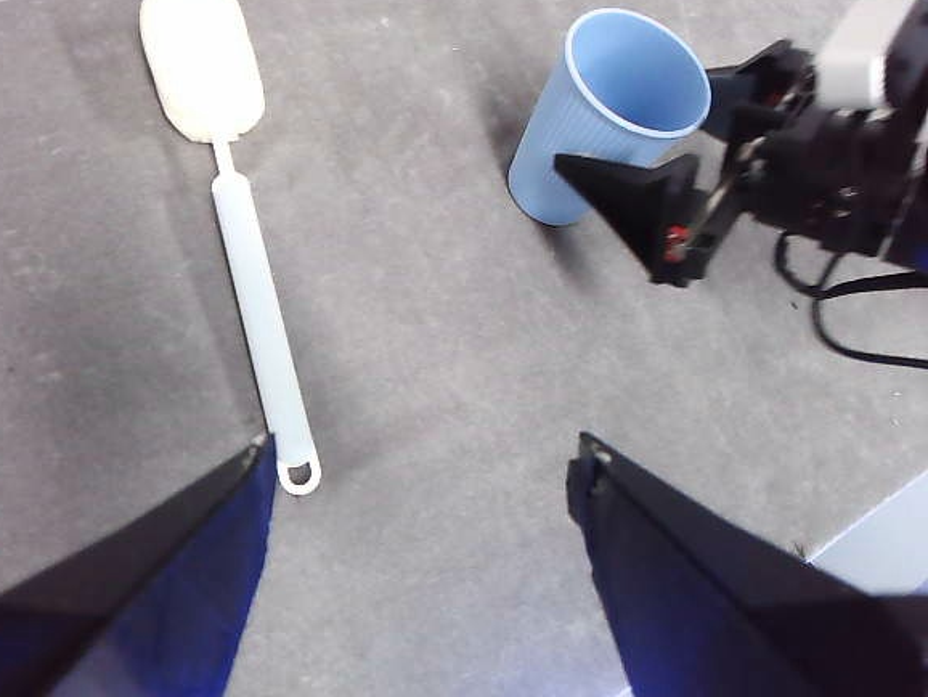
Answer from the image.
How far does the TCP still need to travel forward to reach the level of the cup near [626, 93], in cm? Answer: 32.8
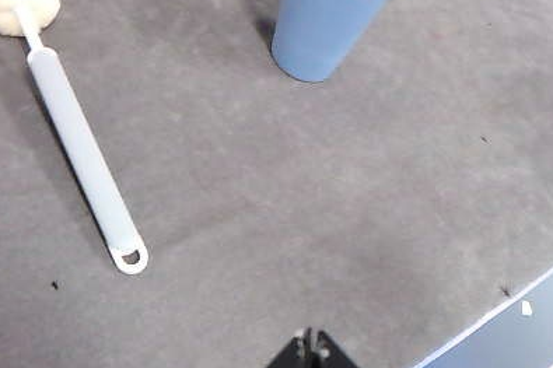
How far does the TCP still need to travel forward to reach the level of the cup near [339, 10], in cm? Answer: 37.4
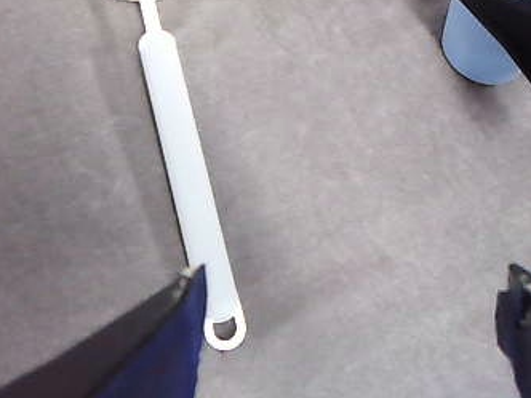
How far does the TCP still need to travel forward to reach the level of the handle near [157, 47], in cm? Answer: 25.9
